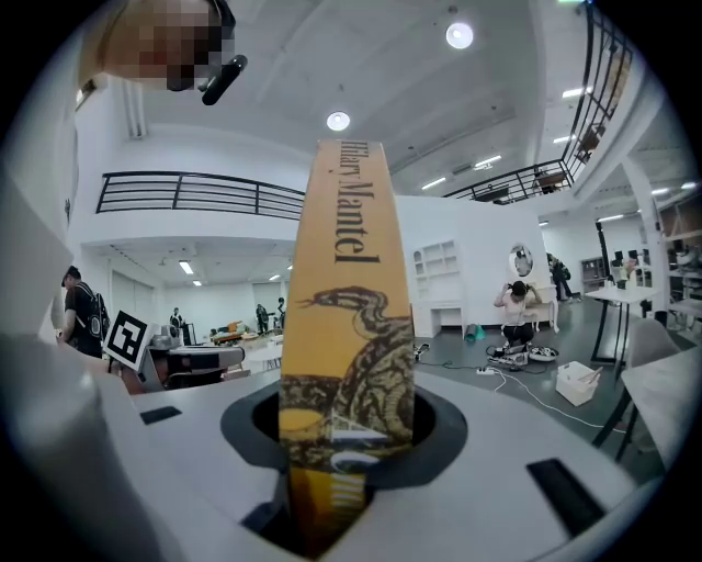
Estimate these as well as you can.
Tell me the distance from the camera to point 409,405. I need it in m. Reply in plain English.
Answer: The photo places point 409,405 at a depth of 0.08 m.
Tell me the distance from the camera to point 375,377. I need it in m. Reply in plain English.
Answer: The photo places point 375,377 at a depth of 0.08 m.
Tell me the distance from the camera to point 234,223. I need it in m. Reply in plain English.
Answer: The photo places point 234,223 at a depth of 2.35 m.
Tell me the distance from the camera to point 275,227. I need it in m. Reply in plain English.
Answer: The photo places point 275,227 at a depth of 2.86 m.
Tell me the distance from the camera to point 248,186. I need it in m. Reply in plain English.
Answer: The photo places point 248,186 at a depth of 2.72 m.
